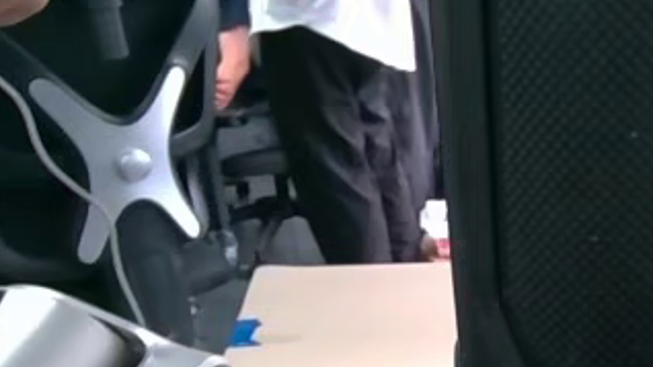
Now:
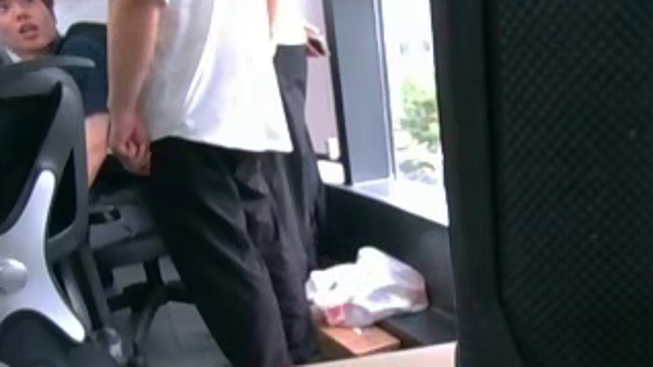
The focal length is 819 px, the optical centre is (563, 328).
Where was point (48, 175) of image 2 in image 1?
[178, 71]
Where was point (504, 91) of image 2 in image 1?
on the gripper
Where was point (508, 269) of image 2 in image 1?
on the gripper
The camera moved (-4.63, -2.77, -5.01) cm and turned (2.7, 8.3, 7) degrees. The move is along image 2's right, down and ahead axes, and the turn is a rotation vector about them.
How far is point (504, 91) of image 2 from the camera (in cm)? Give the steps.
Same point in image 1: it moves with the camera, so can't triangulate
Depth by eye ≈ 6.1 cm
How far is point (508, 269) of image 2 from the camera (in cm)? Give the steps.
Same point in image 1: it moves with the camera, so can't triangulate
Depth by eye ≈ 6.5 cm
